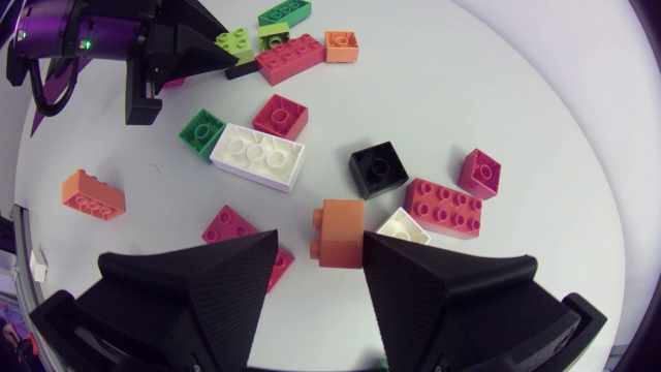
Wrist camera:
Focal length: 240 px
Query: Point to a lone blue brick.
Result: Not found.
Query: Where in the image can you see an orange brick?
Result: [339, 233]
Query: Estimate how far from the lens the surface at [170, 105] is. Measure in centimetres. Write numbers in words.
Result: Twenty centimetres.
Query: Point to a black brick.
Result: [377, 168]
